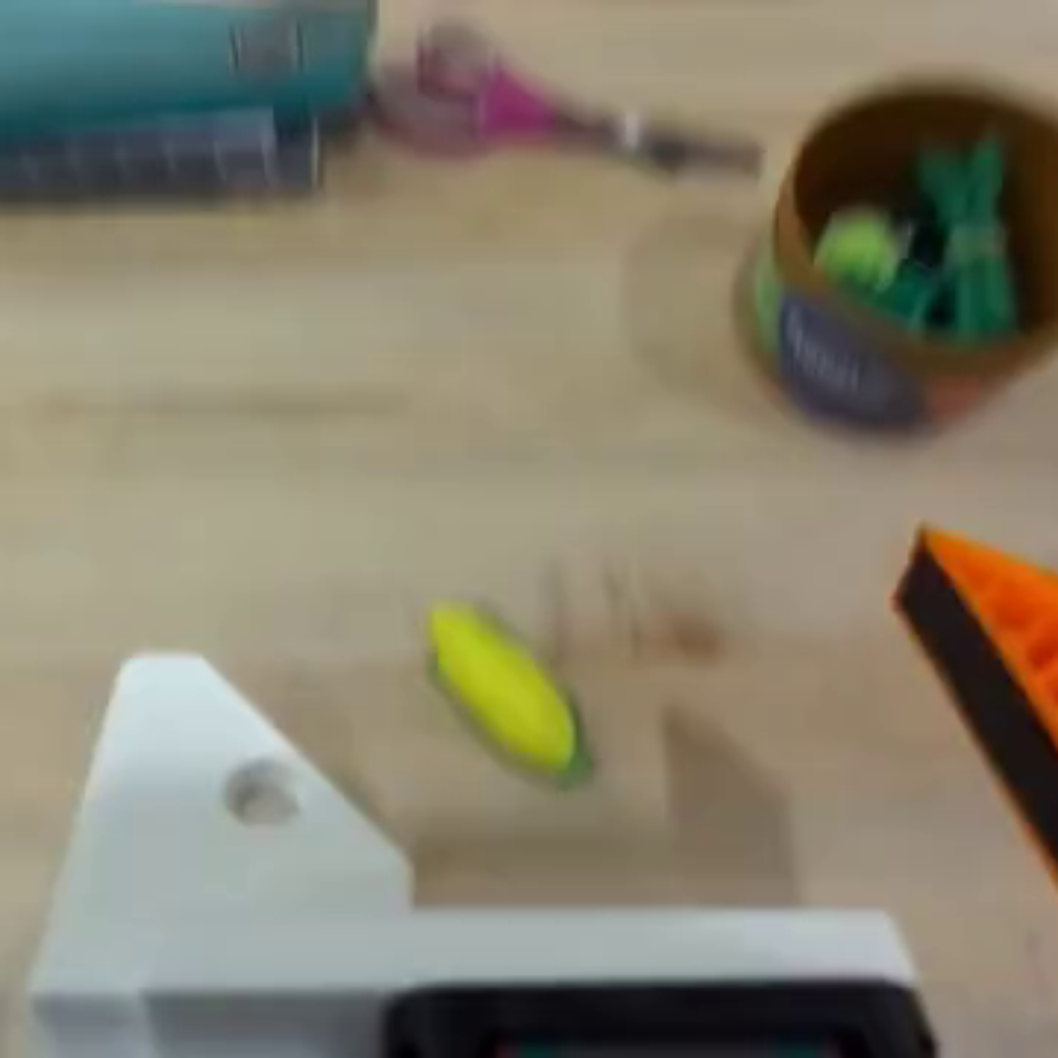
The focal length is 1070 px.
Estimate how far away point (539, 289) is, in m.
0.539
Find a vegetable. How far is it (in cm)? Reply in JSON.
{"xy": [501, 692], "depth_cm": 44.1}
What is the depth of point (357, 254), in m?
0.549
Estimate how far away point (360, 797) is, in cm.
44.5
